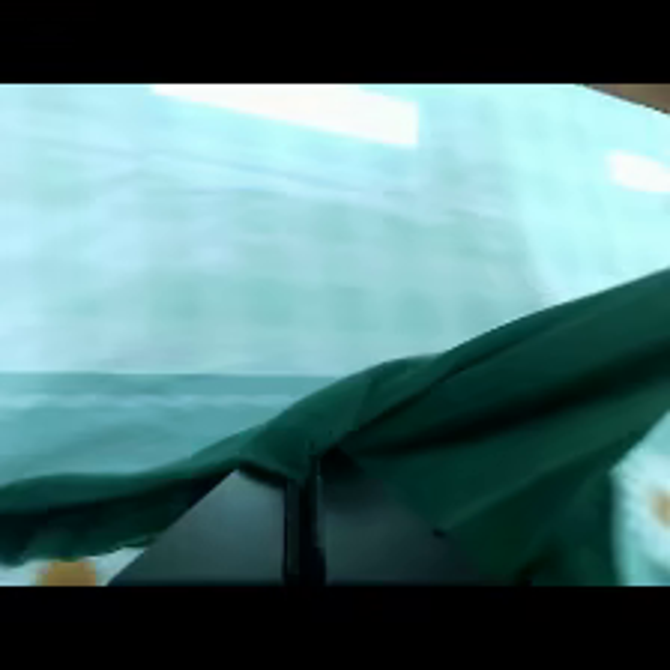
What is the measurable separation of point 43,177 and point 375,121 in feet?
1.032

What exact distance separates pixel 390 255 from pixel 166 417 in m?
0.258

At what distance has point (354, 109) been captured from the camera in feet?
2.168

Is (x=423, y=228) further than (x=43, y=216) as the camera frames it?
Yes

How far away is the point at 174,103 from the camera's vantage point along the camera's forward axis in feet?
1.853

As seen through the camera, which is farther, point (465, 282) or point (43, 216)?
point (465, 282)

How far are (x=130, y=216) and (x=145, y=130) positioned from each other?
0.249 ft

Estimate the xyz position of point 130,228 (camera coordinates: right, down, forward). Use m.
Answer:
(-0.130, -0.084, 0.515)

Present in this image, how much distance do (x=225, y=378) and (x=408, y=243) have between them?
22.9 centimetres

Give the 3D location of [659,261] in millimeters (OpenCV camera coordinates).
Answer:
(409, -100, 846)

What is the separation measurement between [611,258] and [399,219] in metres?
0.293

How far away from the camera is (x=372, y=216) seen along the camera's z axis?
63.7 centimetres

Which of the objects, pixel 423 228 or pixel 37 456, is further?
pixel 423 228

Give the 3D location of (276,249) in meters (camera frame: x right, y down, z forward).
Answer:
(-0.028, -0.077, 0.575)

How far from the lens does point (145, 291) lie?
1.663 feet

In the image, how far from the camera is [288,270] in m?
0.575

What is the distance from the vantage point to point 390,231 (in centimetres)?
64.3

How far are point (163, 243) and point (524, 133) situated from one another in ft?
1.471

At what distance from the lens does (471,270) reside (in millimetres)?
682

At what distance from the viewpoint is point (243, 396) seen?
52.4cm

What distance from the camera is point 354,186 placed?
635 mm
